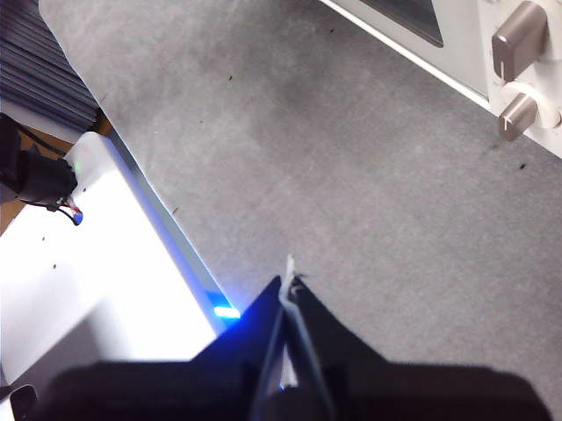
**Question:** How far does the blue light at pixel (x=226, y=312) lie from the point of view of this shot?
[A] 18.1 cm
[B] 84.1 cm
[C] 181.4 cm
[D] 39.0 cm
**Answer:** [D]

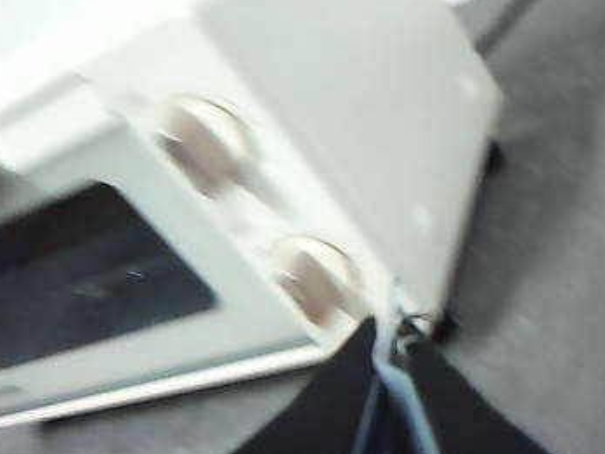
**Question:** How far does the cream-white toaster oven at pixel (x=195, y=186) lie from the point of view of this shot?
[A] 31.3 cm
[B] 64.8 cm
[C] 7.3 cm
[D] 15.1 cm
**Answer:** [A]

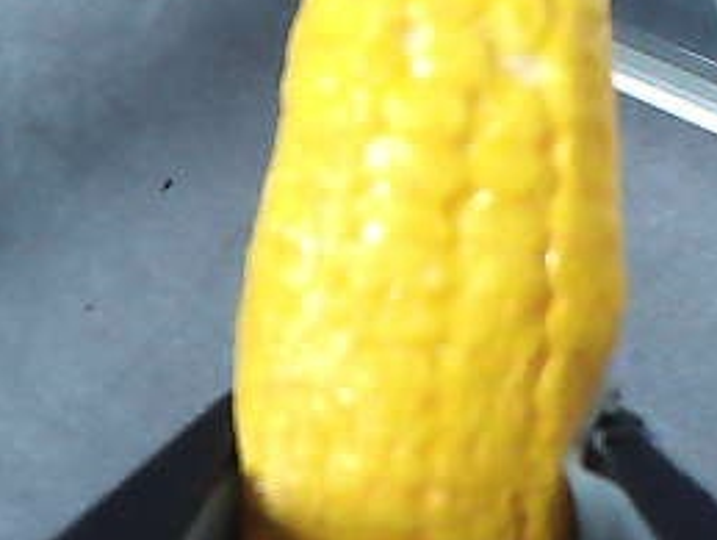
**Question:** How far does the corn at pixel (x=447, y=328) lie from the point of view of this shot?
[A] 41.2 cm
[B] 10.3 cm
[C] 20.6 cm
[D] 5.2 cm
**Answer:** [B]

